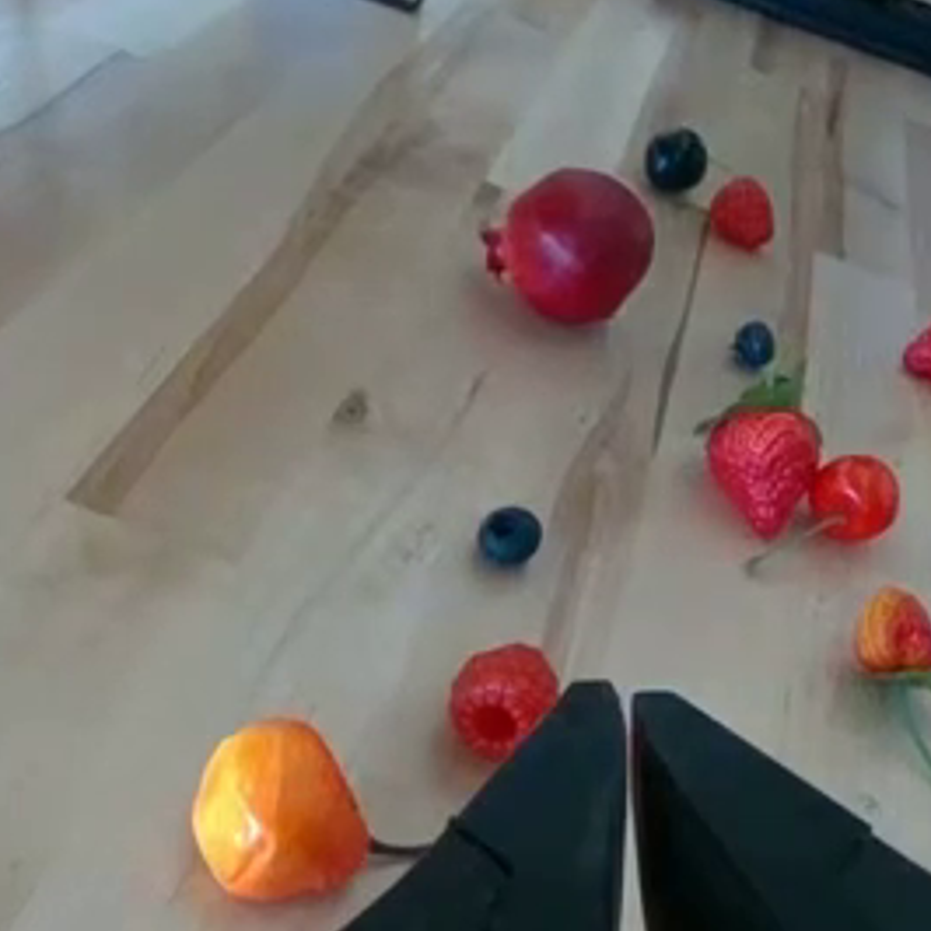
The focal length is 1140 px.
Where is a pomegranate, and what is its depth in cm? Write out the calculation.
Pixel: (572, 243)
Opposite edges: (521, 197), (633, 292)
Span in pixels = sqrt((633 - 521)**2 + (292 - 197)**2) = 147 px
Physical span ~ 4.8 cm
Depth = focal length * physical span / span in pixels = 1140 * 4.8 / 147 = 37.2 cm
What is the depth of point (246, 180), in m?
0.40
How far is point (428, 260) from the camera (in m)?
0.39
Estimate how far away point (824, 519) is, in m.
0.34
